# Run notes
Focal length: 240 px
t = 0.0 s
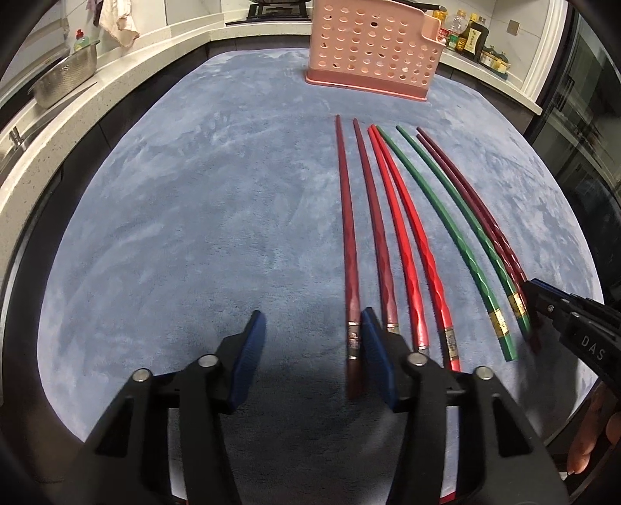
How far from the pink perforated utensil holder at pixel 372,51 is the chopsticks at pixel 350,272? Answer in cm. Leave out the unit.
28.8
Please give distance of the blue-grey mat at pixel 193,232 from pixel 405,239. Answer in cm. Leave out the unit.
13.7
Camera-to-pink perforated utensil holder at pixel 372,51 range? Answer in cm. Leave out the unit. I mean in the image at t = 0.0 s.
21.9
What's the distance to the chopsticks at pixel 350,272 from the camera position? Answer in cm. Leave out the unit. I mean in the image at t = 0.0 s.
13.7
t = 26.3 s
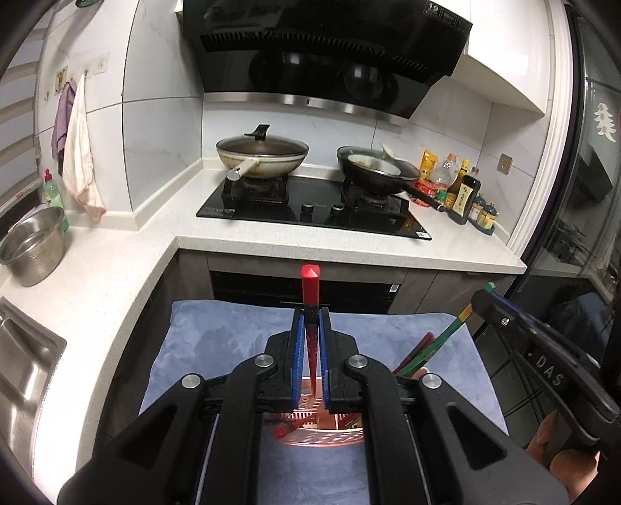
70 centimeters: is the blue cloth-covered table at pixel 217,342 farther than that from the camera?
No.
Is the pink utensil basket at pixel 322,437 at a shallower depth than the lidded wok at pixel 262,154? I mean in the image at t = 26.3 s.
Yes.
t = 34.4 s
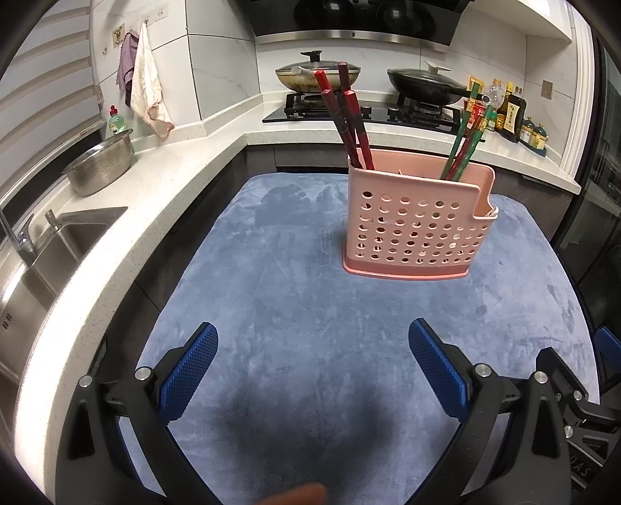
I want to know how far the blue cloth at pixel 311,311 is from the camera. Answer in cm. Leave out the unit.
27.2
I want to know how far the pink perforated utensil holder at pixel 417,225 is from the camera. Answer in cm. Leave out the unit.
23.8
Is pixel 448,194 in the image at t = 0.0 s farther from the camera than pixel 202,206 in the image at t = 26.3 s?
No.
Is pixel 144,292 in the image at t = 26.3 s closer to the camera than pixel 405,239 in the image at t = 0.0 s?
No.
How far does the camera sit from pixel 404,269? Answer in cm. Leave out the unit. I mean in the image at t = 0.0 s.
13.9
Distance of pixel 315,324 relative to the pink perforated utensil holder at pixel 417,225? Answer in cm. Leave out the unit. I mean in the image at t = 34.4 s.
15.6
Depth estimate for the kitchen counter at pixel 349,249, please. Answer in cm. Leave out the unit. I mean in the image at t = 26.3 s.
62.0
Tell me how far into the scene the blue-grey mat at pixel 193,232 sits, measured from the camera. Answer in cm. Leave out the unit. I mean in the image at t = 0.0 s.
14.3
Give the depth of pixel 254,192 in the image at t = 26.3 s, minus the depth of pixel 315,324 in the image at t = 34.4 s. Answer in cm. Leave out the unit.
52.0
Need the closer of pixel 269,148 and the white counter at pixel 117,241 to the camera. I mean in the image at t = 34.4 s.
white counter at pixel 117,241
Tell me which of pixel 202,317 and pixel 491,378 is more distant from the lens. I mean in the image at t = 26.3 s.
pixel 491,378
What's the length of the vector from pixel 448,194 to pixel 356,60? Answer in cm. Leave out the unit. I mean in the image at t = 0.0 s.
21.5
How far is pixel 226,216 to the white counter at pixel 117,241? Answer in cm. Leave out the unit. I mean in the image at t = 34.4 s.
20.2
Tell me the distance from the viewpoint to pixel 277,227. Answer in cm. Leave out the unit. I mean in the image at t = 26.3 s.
65.2
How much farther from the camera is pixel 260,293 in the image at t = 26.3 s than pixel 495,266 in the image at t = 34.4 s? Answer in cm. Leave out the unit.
41.1
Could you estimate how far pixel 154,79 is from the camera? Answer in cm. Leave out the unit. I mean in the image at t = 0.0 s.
29.7
